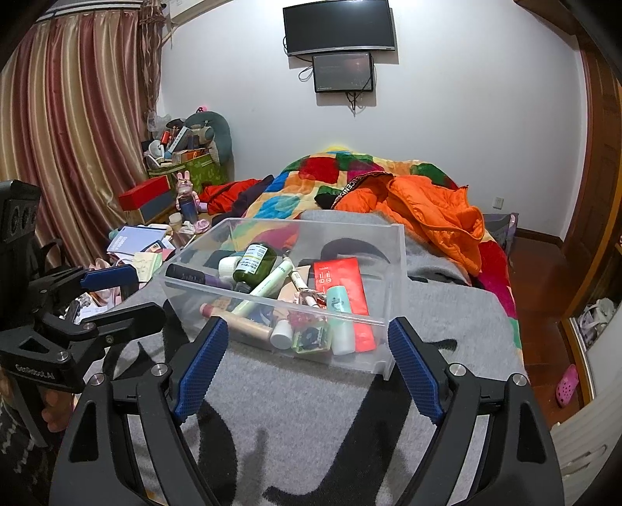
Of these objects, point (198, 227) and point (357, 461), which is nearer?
point (357, 461)

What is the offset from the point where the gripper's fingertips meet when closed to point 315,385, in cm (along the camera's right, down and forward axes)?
(0.7, 7.5, 6.1)

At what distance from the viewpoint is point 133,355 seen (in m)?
0.21

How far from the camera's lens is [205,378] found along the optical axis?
76 millimetres

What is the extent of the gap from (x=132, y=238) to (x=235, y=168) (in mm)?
1332

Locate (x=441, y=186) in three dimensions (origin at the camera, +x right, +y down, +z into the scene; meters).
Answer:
(0.509, -0.270, 0.771)

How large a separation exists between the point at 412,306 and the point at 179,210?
1.33 metres

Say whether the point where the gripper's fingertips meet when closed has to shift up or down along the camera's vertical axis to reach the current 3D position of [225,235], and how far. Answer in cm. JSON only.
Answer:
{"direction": "up", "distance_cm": 7.2}

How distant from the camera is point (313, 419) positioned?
0.16 m

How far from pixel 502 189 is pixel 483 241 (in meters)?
1.34

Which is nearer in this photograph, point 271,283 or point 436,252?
point 271,283

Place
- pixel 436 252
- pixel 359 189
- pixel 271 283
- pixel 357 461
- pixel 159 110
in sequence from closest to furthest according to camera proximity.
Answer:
pixel 357 461 → pixel 271 283 → pixel 436 252 → pixel 359 189 → pixel 159 110

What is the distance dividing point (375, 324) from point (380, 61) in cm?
173.8

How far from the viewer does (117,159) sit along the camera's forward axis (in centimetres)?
133.0

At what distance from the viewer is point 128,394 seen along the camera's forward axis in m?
0.05

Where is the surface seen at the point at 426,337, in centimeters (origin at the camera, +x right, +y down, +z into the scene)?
(12.3, 8.0, 21.4)

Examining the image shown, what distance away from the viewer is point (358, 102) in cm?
137.8

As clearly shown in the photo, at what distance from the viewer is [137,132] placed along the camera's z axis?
1.47 metres

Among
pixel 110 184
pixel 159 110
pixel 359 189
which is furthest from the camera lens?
pixel 159 110

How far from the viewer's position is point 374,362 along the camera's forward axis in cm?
18.2

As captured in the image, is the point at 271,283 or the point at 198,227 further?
the point at 198,227

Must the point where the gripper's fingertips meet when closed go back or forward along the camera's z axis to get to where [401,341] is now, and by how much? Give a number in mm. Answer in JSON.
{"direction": "back", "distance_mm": 39}

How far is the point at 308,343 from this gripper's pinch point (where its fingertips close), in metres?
0.07

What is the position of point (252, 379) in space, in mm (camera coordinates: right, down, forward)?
(-49, 111, 198)

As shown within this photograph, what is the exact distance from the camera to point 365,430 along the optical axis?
0.486 ft

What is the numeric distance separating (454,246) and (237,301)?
1.376ft

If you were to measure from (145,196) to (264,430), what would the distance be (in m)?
1.28
